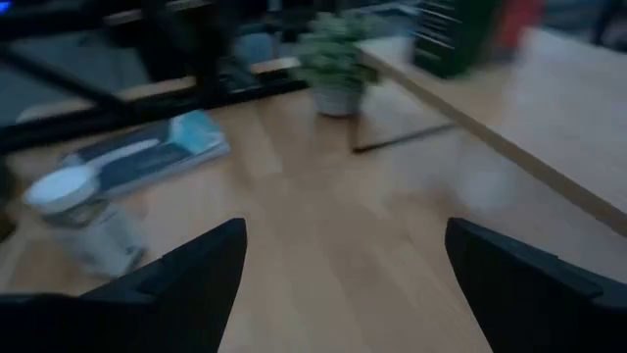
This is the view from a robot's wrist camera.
Prompt: teleop check: sideways distance from claw to the white-lidded jar (cm)? Tell me briefly.
Response: 19.9 cm to the left, approximately.

Prompt: Along the approach direction, how far is the white-lidded jar past the fingertips (cm)? Tell me briefly.
Response: 13.8 cm ahead.

